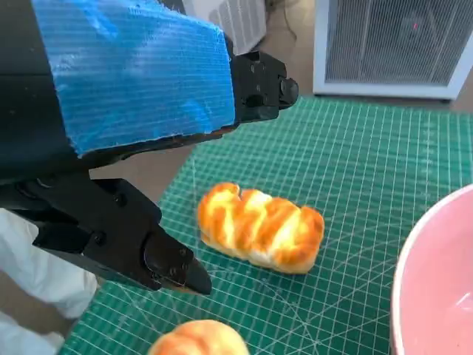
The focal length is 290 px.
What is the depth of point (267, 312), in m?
0.229
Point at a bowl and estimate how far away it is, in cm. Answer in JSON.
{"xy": [440, 274], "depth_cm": 18.1}
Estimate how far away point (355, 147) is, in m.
0.322
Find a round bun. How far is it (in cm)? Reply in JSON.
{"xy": [200, 341], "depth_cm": 18.7}
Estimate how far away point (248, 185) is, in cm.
31.3
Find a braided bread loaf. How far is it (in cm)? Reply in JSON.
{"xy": [260, 227], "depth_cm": 23.3}
